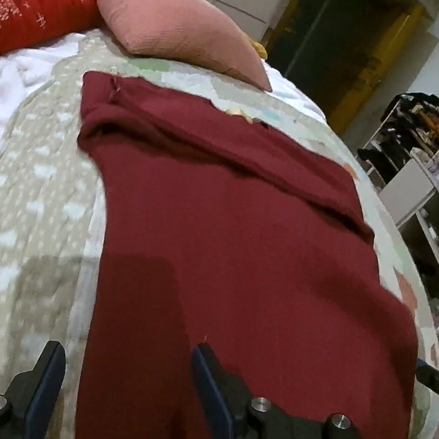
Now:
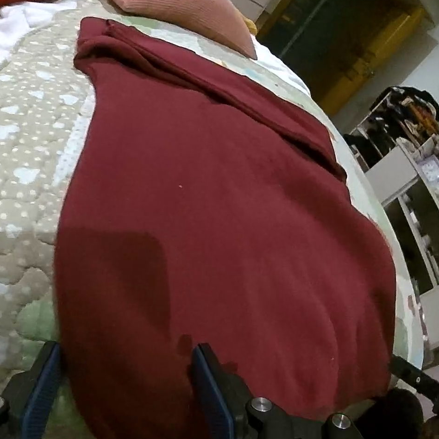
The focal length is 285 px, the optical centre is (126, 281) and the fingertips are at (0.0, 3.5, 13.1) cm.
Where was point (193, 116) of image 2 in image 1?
[216, 202]
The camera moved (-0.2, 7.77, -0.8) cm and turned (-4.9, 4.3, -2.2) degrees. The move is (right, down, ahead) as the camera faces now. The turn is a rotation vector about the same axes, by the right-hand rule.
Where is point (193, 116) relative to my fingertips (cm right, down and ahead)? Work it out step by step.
In image 1: (216, 202)
Lens distortion: too large to triangulate
Depth by eye ≈ 21.9 cm
Right of the camera ≈ 6.0 cm
Down from the camera ≈ -14.8 cm
Offset = (right, down, depth) - fingertips = (6.0, -14.8, 21.9) - (0.0, 3.5, 13.1) = (6.0, -18.3, 8.8) cm
Between the fingers? no
